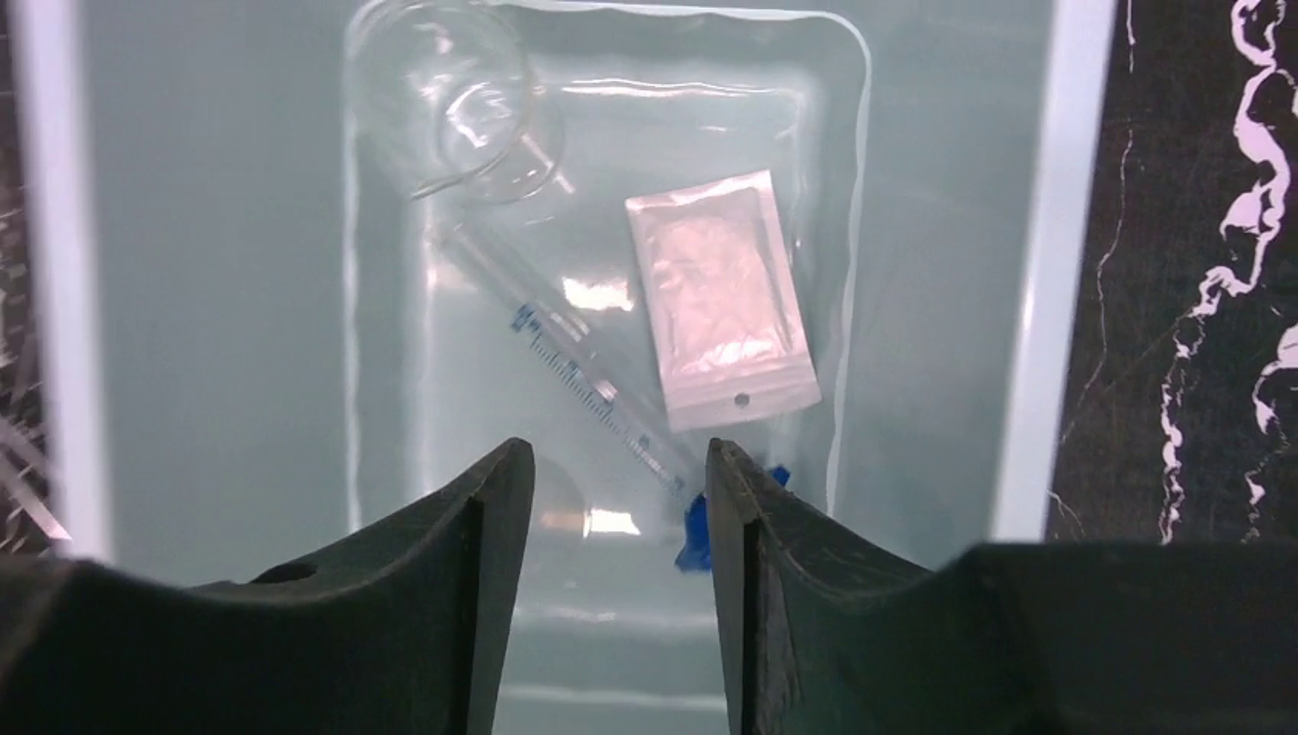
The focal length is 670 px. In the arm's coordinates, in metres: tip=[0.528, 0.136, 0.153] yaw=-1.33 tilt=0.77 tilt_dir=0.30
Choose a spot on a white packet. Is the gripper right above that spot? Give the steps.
White packet: at (721, 307)
Going straight down, the gripper lands at: (642, 383)
Error right in the picture ≈ 0.033 m
Error up in the picture ≈ 0.032 m
Picture right, in the arm's axes = (cos(yaw), sin(yaw)) = (cos(-1.33), sin(-1.33)) = (0.238, -0.971)
Picture up, in the arm's axes = (-sin(yaw), cos(yaw)) = (0.971, 0.238)
Move = error right · picture right + error up · picture up = 0.033 · (0.238, -0.971) + 0.032 · (0.971, 0.238) = (0.039, -0.024) m
Goal = tip + move = (0.528, 0.136) + (0.039, -0.024) = (0.567, 0.112) m
Length of the move = √(0.039² + (-0.024)²) = 0.046 m
Lined up (within 0.02 m)? 0.046 ≥ 0.02, so no
